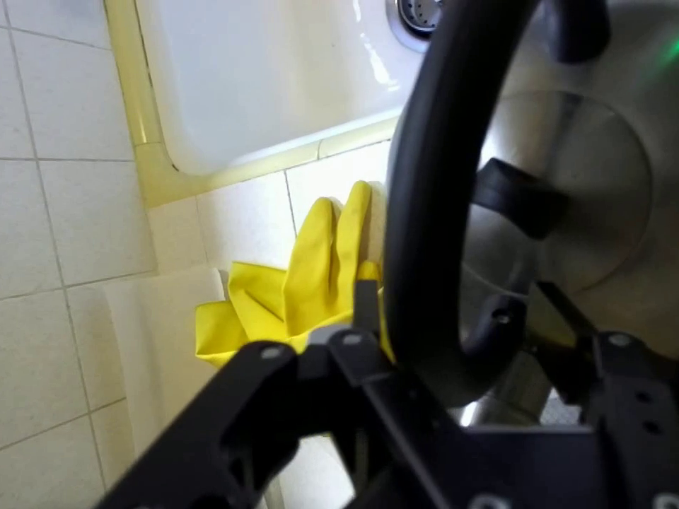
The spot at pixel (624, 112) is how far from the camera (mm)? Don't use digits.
one hundred seventy-six millimetres
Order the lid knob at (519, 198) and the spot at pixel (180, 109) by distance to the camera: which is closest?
the lid knob at (519, 198)
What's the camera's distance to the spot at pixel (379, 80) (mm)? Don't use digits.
five hundred fifty-six millimetres
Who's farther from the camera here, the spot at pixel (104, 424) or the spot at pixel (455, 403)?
the spot at pixel (104, 424)
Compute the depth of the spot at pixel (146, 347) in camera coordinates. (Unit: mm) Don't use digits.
four hundred ninety-seven millimetres
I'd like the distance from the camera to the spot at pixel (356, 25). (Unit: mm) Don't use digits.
five hundred sixty-three millimetres
